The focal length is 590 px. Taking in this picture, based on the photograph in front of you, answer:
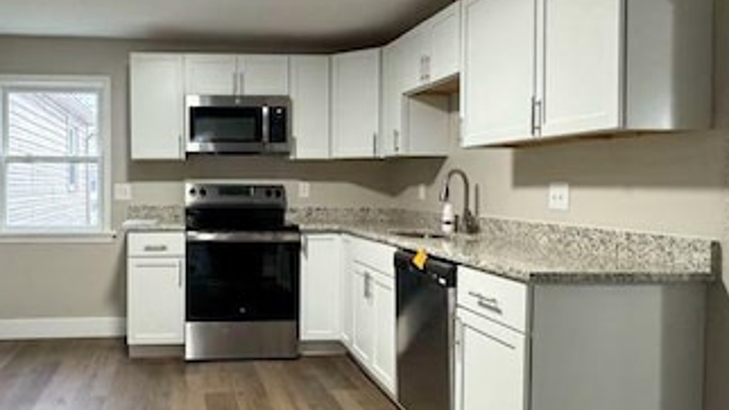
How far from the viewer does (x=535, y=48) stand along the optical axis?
247 cm

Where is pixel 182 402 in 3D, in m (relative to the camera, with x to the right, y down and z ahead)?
(-1.00, 1.07, 3.07)

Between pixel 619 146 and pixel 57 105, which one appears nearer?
pixel 619 146

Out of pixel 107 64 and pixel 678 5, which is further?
pixel 107 64

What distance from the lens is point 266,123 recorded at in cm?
413

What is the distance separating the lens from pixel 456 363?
2.50 metres

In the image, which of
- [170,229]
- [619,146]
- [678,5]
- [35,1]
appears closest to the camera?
[678,5]

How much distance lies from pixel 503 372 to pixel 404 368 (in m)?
0.89

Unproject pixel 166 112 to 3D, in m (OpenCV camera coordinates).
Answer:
(-1.42, -0.66, 3.99)

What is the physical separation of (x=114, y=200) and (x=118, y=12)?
4.76 ft

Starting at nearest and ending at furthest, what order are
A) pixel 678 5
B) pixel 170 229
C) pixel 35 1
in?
pixel 678 5 → pixel 35 1 → pixel 170 229

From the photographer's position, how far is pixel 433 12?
3923 millimetres

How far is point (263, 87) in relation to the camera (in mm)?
4160

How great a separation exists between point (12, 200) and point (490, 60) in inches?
138

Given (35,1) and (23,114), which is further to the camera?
(23,114)

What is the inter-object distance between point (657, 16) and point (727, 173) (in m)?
0.53

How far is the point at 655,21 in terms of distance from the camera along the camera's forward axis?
211cm

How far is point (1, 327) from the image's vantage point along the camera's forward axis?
3.95 metres

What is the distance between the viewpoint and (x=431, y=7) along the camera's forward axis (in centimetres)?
382

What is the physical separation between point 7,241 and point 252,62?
7.45ft

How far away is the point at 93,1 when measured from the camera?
3.19 m

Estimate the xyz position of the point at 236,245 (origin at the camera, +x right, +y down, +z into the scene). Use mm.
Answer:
(-871, 274, 3839)

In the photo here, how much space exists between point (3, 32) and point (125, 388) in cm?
270
